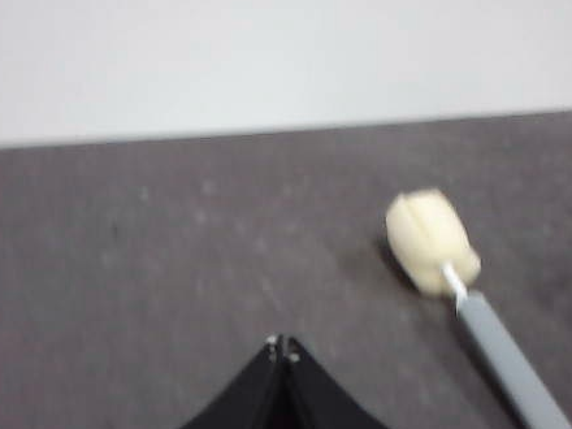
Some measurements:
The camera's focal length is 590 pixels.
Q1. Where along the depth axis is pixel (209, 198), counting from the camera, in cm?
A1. 57.6 cm

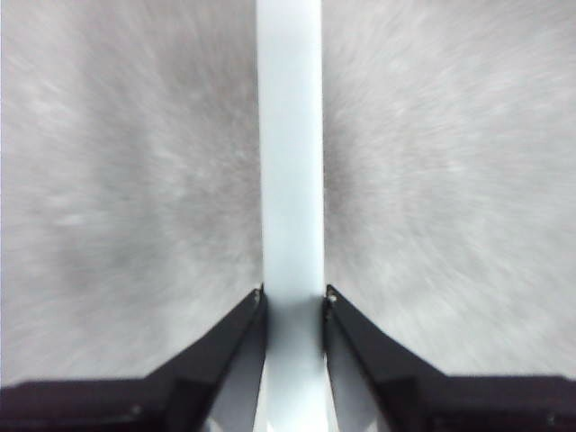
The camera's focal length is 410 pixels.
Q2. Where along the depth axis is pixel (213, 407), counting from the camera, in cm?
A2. 7.5 cm

